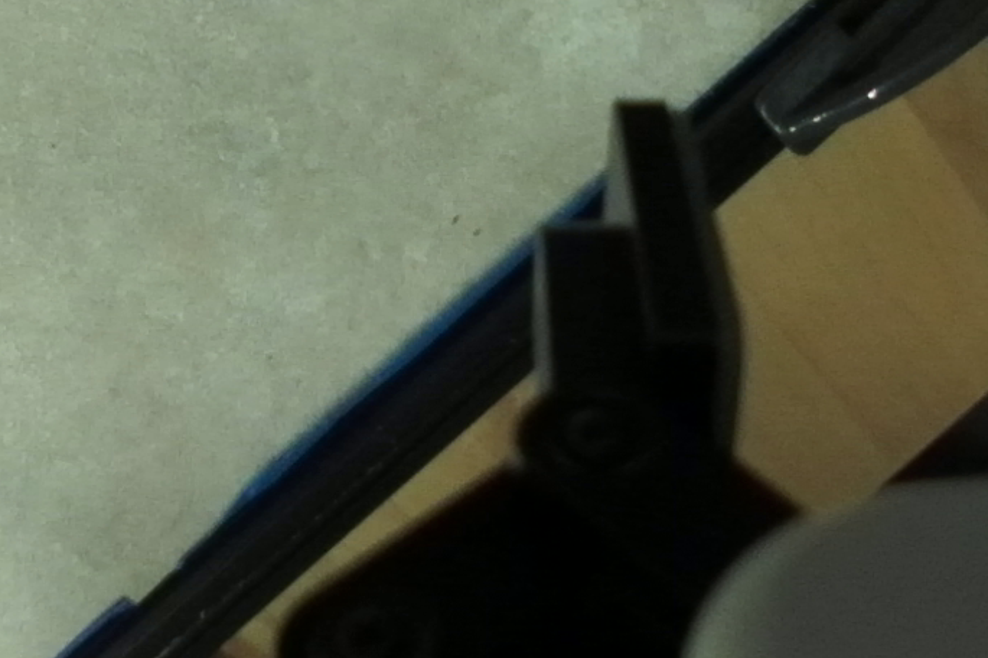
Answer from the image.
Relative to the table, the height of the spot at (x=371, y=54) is 0 cm.
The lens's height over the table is 36 cm.
